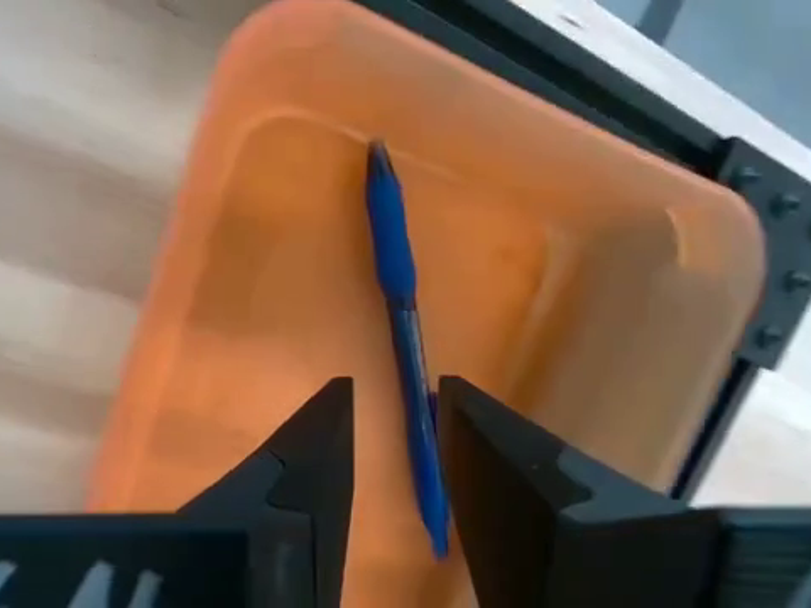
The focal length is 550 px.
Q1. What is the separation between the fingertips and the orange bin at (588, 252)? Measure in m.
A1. 0.105

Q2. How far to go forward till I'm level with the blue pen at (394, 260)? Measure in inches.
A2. 2.5

